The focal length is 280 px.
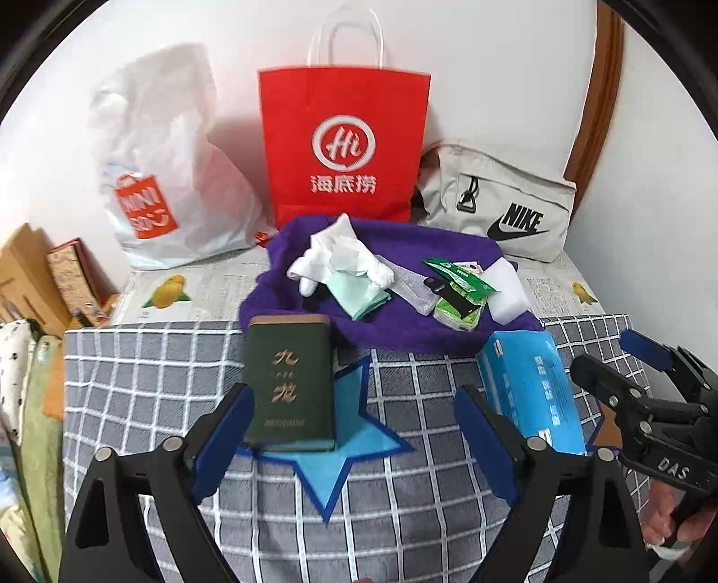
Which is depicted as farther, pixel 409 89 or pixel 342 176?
pixel 342 176

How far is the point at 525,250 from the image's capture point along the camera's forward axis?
0.438 meters

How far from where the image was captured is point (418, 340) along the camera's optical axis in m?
0.290

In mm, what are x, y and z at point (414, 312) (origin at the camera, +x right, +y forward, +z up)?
(77, 344, -1)

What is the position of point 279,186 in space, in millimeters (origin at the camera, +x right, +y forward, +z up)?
(-115, 381, 192)

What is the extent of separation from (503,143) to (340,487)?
0.674 metres

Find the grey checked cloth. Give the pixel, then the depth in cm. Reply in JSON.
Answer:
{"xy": [404, 386], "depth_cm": 28.5}

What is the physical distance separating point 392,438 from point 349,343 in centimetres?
11.2

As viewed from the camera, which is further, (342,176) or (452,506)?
(342,176)

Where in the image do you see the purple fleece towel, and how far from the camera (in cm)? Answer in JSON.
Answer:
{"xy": [404, 328], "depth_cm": 28.5}

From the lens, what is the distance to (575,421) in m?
0.197

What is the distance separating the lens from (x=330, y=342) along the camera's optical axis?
0.251 meters

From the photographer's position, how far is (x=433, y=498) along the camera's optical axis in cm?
20.7

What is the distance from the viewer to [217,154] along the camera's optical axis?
0.292 m

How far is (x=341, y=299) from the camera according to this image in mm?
304

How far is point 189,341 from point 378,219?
0.335 m

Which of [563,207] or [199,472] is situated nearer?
[199,472]

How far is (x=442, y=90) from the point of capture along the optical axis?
36.9 centimetres

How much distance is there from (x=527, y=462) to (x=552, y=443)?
0.197m
